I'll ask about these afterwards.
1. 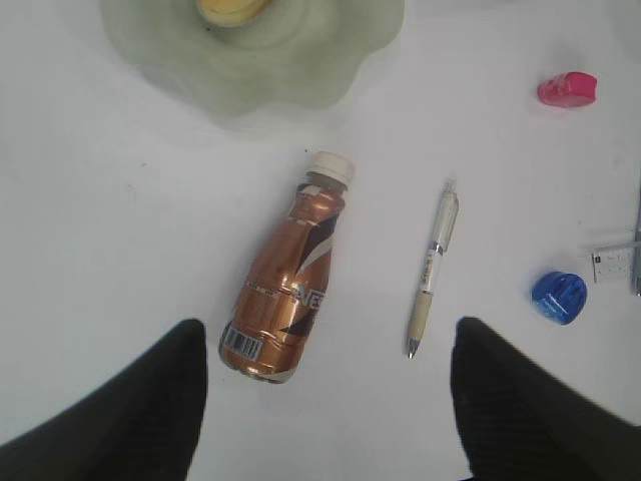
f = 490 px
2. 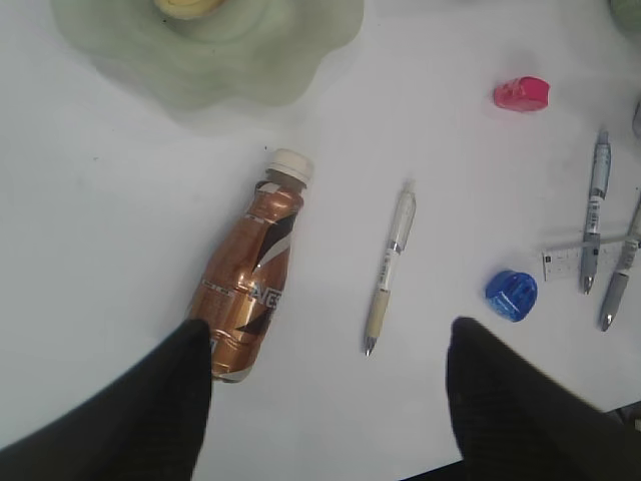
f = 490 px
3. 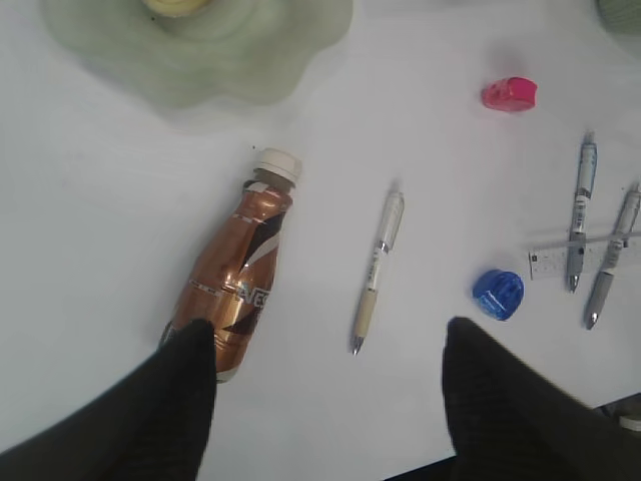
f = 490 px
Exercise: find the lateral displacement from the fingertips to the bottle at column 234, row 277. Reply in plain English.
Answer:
Maybe 61 millimetres to the left.
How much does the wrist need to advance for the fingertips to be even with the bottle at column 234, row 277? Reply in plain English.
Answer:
191 millimetres in the pointing direction.
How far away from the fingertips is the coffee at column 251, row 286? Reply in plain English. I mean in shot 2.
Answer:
My estimate: 214 millimetres.
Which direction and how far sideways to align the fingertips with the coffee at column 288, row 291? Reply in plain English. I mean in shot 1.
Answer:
Maybe 25 millimetres to the left.
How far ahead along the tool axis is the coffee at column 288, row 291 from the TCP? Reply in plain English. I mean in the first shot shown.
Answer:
About 192 millimetres along the axis.
